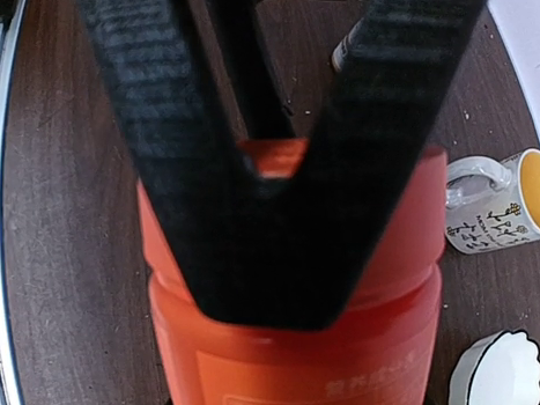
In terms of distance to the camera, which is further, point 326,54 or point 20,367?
point 326,54

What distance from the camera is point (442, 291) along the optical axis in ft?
1.265

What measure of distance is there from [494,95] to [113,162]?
20.34 inches

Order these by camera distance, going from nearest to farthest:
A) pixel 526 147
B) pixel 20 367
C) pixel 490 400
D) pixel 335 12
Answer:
pixel 20 367 → pixel 490 400 → pixel 335 12 → pixel 526 147

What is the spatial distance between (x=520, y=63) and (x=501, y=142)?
0.701 ft

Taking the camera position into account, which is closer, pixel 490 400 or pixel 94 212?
pixel 94 212

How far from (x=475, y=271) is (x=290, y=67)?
311 millimetres

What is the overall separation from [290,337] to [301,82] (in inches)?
14.63

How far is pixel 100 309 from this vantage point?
0.281 metres

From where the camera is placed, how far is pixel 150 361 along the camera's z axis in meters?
0.284

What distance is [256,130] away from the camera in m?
0.098

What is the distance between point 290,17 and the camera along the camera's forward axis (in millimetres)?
410

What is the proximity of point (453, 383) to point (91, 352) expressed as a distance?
347 millimetres

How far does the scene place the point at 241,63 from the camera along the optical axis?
0.314 ft

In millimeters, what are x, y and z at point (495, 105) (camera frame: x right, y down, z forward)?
(328, -143, 497)

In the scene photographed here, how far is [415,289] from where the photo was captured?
55 millimetres

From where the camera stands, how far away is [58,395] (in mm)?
252

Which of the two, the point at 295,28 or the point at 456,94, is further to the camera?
the point at 456,94

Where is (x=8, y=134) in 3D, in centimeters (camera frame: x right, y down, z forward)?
(-22.8, -5.8, 28.7)

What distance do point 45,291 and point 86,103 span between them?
0.163 meters

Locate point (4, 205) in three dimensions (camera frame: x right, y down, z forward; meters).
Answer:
(-0.220, 0.002, 0.273)

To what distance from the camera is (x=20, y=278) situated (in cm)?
26.5

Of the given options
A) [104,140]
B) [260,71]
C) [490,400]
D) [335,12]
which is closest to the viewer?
[260,71]
